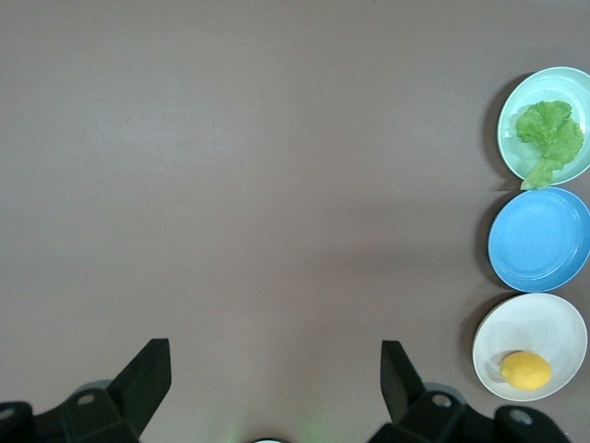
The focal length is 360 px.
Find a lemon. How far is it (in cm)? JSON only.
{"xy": [525, 369], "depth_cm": 67.2}
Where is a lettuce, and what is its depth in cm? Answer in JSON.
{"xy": [549, 134], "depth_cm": 62.2}
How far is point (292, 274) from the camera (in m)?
0.66
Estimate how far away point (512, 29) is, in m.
0.60
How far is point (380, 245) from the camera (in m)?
0.66
